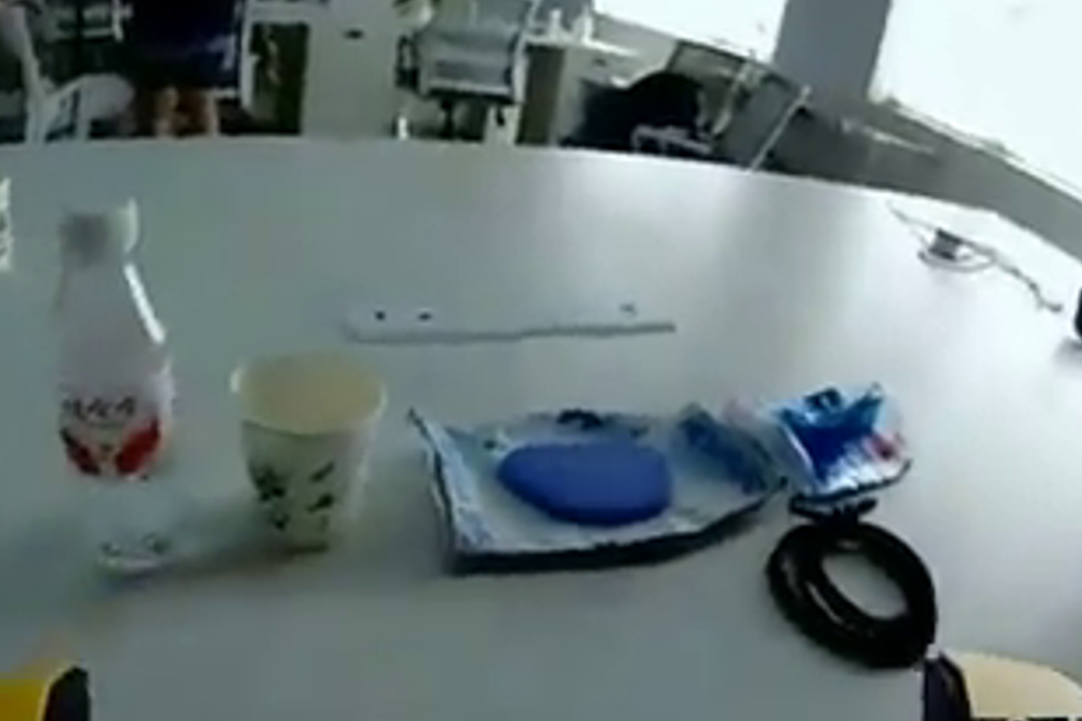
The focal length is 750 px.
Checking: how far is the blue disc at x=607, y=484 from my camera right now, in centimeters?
Roughly 42.0 centimeters.

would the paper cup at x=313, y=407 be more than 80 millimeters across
No.

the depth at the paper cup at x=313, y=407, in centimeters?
Roughly 36.7 centimeters.

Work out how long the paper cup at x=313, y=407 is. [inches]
Roughly 3.7 inches.

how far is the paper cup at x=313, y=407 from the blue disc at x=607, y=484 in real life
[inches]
Roughly 6.8 inches.

